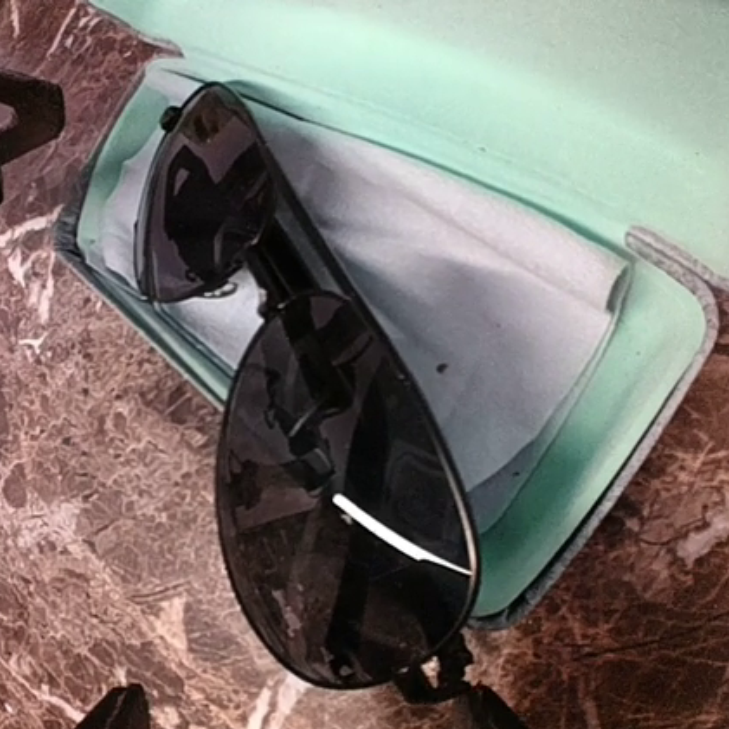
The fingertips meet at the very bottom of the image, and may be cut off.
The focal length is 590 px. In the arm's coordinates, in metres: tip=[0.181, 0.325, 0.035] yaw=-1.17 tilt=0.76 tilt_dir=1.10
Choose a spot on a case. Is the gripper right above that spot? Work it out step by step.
Case: pixel (691, 189)
Going straight down, the gripper lands at: (369, 674)
Offset right in the image ≈ 0.066 m
Offset up in the image ≈ 0.081 m
Image right, in the arm's axes = (cos(yaw), sin(yaw)) = (cos(-1.17), sin(-1.17)) = (0.390, -0.921)
Image up, in the arm's axes = (-sin(yaw), cos(yaw)) = (0.921, 0.390)
Move = offset right × image right + offset up × image up = 0.066 × (0.390, -0.921) + 0.081 × (0.921, 0.390) = (0.100, -0.029) m
Goal = tip + move = (0.181, 0.325) + (0.100, -0.029) = (0.281, 0.296) m
Length of the move = √(0.100² + (-0.029)²) = 0.104 m
Lined up (within 0.02 m)? 0.104 ≥ 0.02, so no
